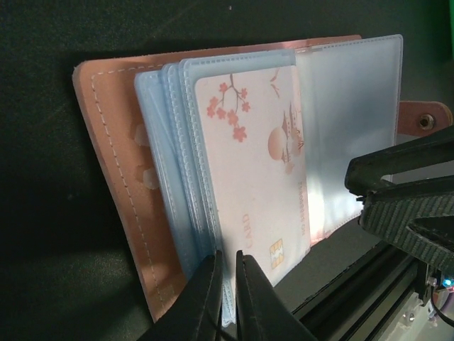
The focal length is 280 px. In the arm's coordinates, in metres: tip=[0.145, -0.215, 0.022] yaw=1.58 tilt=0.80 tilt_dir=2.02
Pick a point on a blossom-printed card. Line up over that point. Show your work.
Blossom-printed card: pixel (250, 110)
Going straight down, the gripper lands at: (229, 268)
Error right in the picture ~ 0.008 m
Error up in the picture ~ 0.054 m
Picture right, in the arm's axes = (cos(yaw), sin(yaw)) = (cos(1.58), sin(1.58)) = (-0.009, 1.000)
Picture up, in the arm's axes = (-sin(yaw), cos(yaw)) = (-1.000, -0.009)
Move = error right * picture right + error up * picture up = 0.008 * (-0.009, 1.000) + 0.054 * (-1.000, -0.009) = (-0.054, 0.008) m
Target = tip + move = (0.145, -0.215) + (-0.054, 0.008) = (0.091, -0.207) m
Length of the move = sqrt((-0.054)**2 + 0.008**2) = 0.055 m
Already lined up (within 0.02 m)? 0.055 >= 0.02, so no
